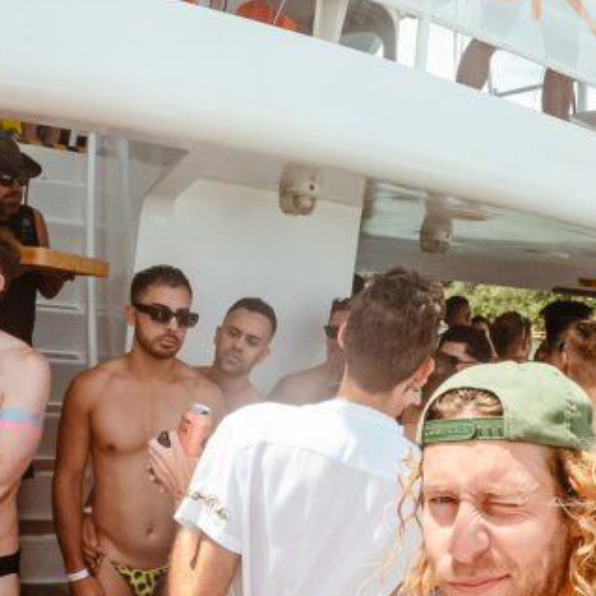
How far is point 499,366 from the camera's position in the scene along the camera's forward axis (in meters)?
1.33

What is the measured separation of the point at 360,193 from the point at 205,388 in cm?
111

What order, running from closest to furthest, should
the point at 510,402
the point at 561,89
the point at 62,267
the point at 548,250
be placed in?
the point at 510,402, the point at 62,267, the point at 561,89, the point at 548,250

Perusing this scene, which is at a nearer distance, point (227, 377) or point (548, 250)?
point (227, 377)

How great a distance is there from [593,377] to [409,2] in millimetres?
1692

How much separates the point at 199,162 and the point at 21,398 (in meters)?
1.07

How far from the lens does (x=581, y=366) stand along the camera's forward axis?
3083 millimetres

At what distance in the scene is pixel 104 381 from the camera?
2963 mm

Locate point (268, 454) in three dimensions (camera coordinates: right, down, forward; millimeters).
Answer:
(-66, 382, 1820)

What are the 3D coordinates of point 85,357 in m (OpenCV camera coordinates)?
(-1.24, 0.36, 4.62)

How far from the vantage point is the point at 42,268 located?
3617 mm

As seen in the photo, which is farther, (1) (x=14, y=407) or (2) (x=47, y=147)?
(2) (x=47, y=147)

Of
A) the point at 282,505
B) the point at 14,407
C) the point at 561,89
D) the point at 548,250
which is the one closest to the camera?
the point at 282,505

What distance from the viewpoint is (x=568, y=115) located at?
395cm

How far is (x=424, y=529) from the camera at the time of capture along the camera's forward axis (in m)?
1.26

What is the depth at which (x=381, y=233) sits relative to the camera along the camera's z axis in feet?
20.1

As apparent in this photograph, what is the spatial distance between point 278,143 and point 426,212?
1.84 metres

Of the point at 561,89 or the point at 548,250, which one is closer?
the point at 561,89

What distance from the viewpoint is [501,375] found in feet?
4.26

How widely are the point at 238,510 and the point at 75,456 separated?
1307 mm

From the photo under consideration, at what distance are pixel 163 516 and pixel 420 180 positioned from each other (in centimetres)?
160

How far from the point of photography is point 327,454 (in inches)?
71.7

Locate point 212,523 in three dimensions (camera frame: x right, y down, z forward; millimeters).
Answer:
(-199, 543, 1803)
